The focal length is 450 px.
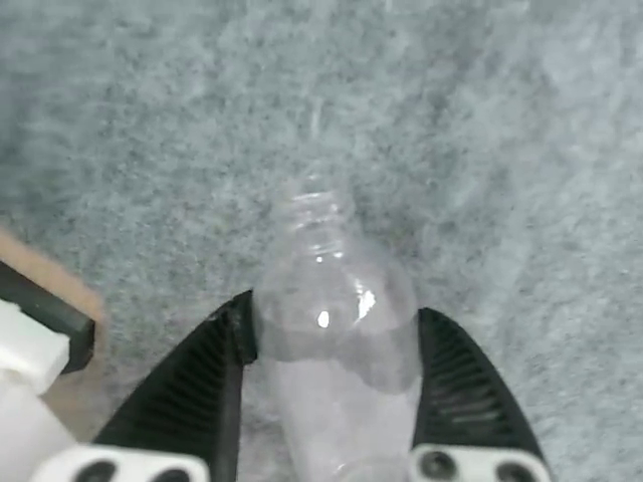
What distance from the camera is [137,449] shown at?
0.078 metres

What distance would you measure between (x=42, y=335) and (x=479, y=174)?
129 mm

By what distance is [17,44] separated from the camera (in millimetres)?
111

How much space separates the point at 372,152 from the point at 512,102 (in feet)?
0.129

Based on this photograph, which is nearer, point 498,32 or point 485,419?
point 485,419

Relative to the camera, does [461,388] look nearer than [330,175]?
Yes

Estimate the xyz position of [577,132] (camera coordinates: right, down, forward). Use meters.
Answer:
(0.068, -0.030, 0.125)

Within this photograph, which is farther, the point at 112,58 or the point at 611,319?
the point at 611,319

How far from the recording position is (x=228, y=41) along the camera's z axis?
112mm

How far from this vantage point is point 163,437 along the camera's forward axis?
83 millimetres

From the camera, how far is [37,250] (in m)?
0.130

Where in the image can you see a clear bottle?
[337,332]

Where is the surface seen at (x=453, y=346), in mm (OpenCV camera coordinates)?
(29, 25, 109)

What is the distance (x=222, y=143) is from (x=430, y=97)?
0.185 feet

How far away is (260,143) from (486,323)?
92mm

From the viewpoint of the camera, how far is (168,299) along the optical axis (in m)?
0.139

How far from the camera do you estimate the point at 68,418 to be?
156 millimetres

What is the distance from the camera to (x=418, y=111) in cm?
12.1
